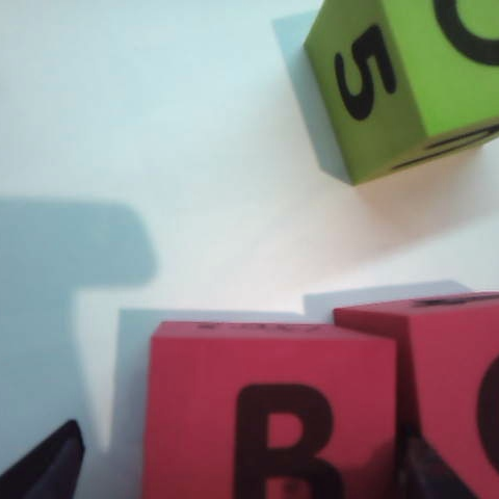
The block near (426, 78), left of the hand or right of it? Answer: right
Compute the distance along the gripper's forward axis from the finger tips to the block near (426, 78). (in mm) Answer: 47 mm
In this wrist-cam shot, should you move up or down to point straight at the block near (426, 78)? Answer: up
